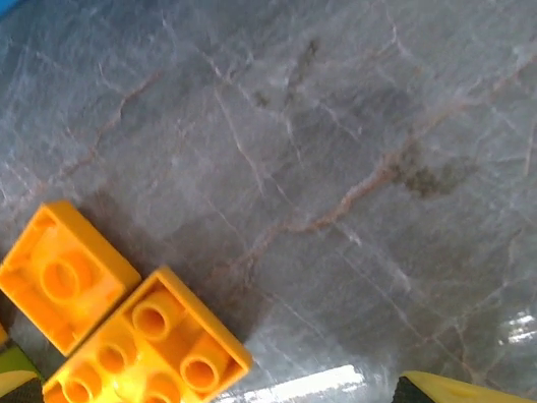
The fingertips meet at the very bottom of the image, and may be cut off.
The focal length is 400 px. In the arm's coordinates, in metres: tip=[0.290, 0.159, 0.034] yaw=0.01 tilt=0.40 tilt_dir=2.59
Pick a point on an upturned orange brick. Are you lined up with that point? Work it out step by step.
Upturned orange brick: at (141, 370)
Spot straight below the gripper: (218, 387)
Offset right in the image ≈ -0.020 m
Offset up in the image ≈ 0.000 m
Image right, in the arm's axes = (cos(yaw), sin(yaw)) = (cos(0.01), sin(0.01)) = (1.000, 0.010)
Image up, in the arm's axes = (-sin(yaw), cos(yaw)) = (-0.010, 1.000)
Move = offset right × image right + offset up × image up = -0.020 × (1.000, 0.010) + 0.000 × (-0.010, 1.000) = (-0.020, 0.000) m
Target = tip + move = (0.290, 0.159) + (-0.020, 0.000) = (0.270, 0.159) m
Length of the move = √((-0.020)² + 0.000²) = 0.02000 m
Lined up (within 0.02 m)? 0.02000 ≥ 0.02, so no
